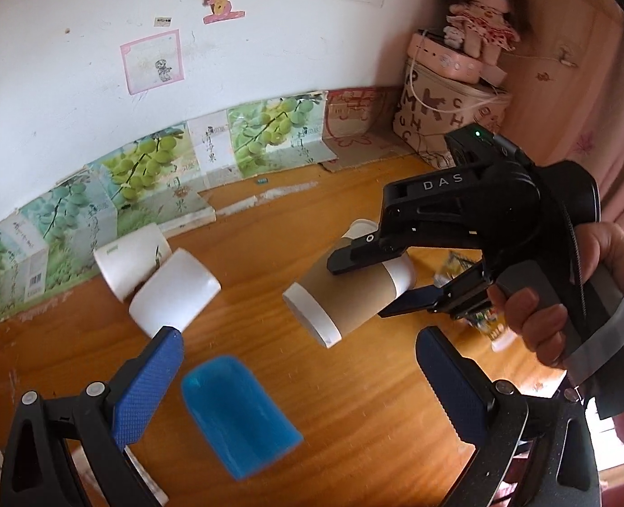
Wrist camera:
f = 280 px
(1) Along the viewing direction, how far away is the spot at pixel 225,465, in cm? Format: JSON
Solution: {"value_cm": 16.4}
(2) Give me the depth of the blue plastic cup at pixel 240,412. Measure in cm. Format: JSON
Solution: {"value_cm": 18.5}
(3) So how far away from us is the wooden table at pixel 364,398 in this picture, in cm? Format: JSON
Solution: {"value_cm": 24.4}
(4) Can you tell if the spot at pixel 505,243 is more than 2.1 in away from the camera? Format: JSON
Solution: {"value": true}
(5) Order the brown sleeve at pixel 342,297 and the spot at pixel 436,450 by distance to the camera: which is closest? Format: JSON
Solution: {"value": "brown sleeve at pixel 342,297"}
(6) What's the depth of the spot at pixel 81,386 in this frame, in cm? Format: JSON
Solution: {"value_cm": 21.2}
